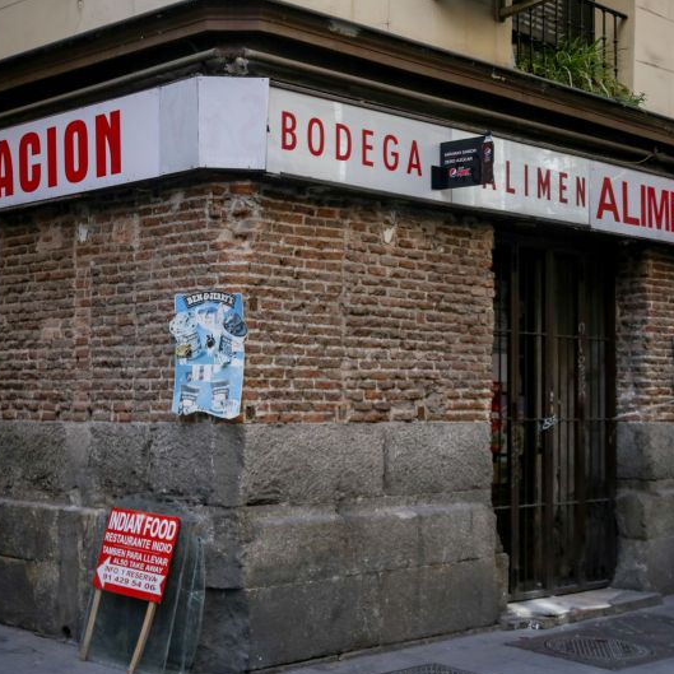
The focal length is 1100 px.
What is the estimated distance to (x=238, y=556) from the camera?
23.0 feet

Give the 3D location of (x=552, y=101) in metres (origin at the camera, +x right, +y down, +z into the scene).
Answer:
(1.79, -1.96, 9.19)

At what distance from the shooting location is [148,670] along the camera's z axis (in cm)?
712

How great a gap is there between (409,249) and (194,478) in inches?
95.6

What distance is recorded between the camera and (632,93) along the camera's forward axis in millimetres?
10348

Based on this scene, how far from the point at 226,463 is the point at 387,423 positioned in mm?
1460

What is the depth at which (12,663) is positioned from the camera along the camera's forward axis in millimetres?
7389

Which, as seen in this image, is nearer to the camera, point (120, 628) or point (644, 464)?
point (120, 628)

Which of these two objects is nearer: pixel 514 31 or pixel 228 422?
pixel 228 422

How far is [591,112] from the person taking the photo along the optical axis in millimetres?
9560

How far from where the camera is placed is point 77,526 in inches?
313

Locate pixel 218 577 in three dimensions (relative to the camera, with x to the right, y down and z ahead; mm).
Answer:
(-767, 1560, 7064)

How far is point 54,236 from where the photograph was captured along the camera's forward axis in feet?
27.8

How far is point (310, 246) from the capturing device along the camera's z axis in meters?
7.65

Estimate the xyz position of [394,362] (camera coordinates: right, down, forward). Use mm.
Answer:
(425, 189, 8140)

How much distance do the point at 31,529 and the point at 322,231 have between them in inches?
126

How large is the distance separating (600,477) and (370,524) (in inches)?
143

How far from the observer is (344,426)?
25.3ft

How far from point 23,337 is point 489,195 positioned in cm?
383

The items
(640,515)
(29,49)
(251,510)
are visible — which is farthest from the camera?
(640,515)

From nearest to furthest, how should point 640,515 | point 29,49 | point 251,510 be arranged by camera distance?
point 251,510 < point 29,49 < point 640,515

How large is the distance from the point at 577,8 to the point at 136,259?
5.30m

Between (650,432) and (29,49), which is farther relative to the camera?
(650,432)
